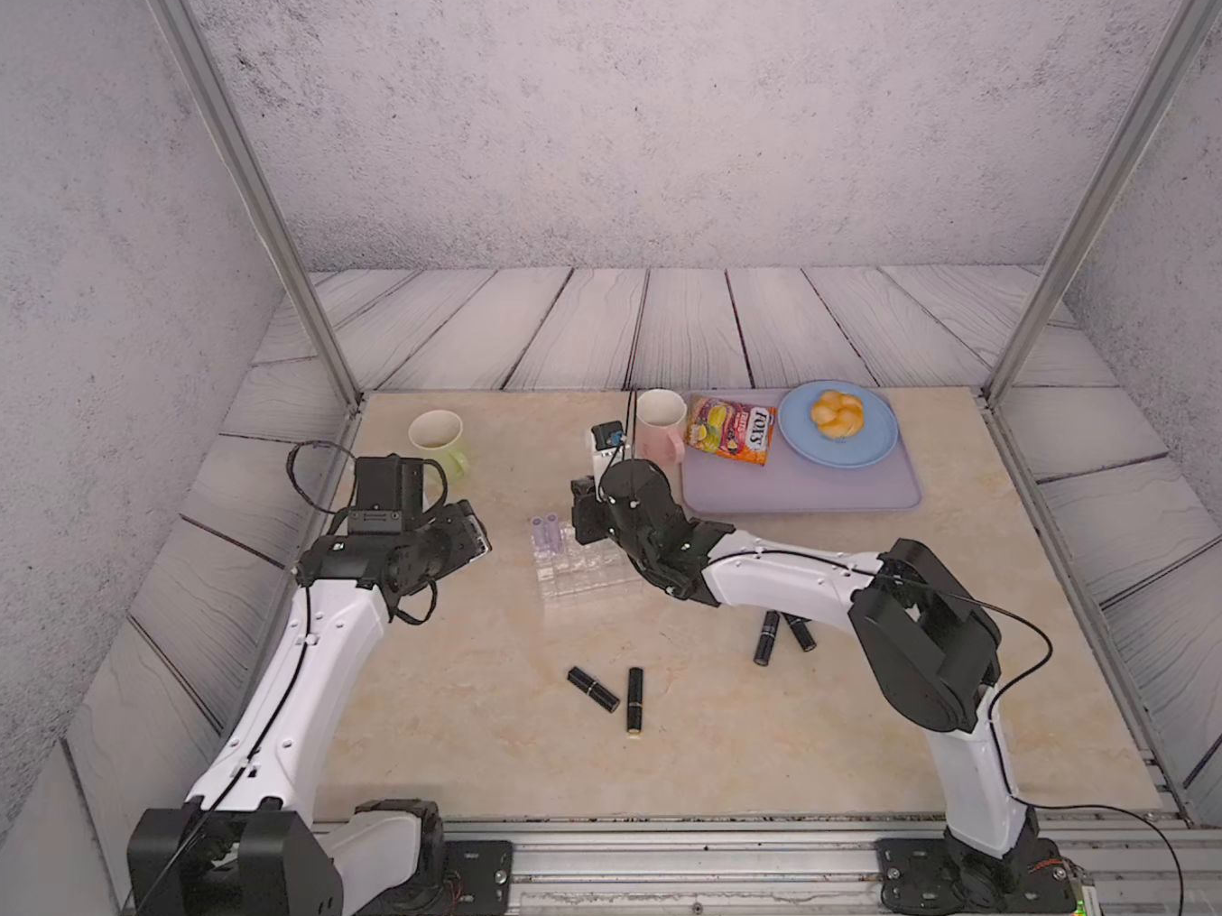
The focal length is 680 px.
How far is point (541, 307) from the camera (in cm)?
112.7
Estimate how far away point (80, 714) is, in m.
0.670
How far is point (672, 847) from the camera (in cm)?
77.8
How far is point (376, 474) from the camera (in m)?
0.627
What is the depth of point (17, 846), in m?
0.590
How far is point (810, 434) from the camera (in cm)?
115.3
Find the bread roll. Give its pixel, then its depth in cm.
(837, 415), 115.1 cm
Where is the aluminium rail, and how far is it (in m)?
(626, 872), 0.759 m
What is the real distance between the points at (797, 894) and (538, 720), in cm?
35.1
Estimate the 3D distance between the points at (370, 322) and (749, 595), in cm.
83.2
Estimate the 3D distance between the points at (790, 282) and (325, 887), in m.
0.962
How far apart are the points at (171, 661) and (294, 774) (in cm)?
49.6
